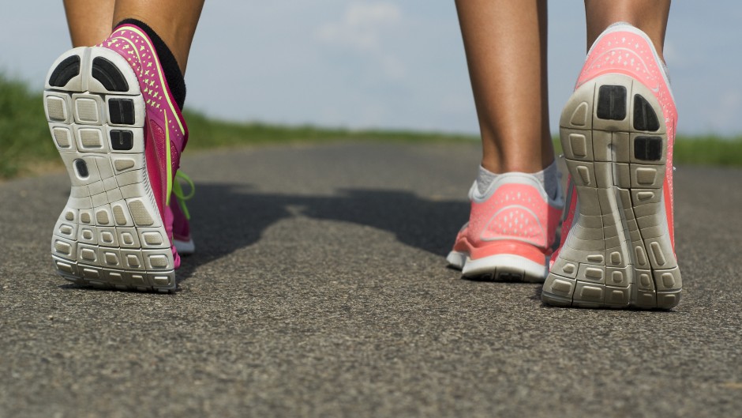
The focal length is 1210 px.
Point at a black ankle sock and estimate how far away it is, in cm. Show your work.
Location: (164, 61)
Opposite edges: (136, 19), (185, 102)
Apparent span = sqrt((185 - 136)**2 + (102 - 19)**2) = 96 px
Actual span ~ 8.5 cm
Depth = focal length * actual span / apparent span = 1210 * 8.5 / 96 = 107.1 cm
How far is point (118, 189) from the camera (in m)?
1.006
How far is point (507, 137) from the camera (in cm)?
118.2
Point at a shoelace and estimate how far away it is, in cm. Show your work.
Location: (181, 193)
Opposite edges: (181, 171), (187, 219)
Apparent span = sqrt((187 - 181)**2 + (219 - 171)**2) = 48 px
Actual span ~ 5.0 cm
Depth = focal length * actual span / apparent span = 1210 * 5.0 / 48 = 126.0 cm
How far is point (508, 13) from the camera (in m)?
1.189
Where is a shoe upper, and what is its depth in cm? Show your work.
Location: (157, 117)
Opposite edges: (131, 24), (178, 264)
Apparent span = sqrt((178 - 131)**2 + (264 - 24)**2) = 245 px
Actual span ~ 21.1 cm
Depth = focal length * actual span / apparent span = 1210 * 21.1 / 245 = 104.2 cm
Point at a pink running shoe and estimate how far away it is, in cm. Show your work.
Location: (617, 180)
Opposite edges: (612, 306), (624, 24)
Apparent span = sqrt((624 - 612)**2 + (306 - 24)**2) = 282 px
Actual span ~ 22.5 cm
Depth = focal length * actual span / apparent span = 1210 * 22.5 / 282 = 96.5 cm
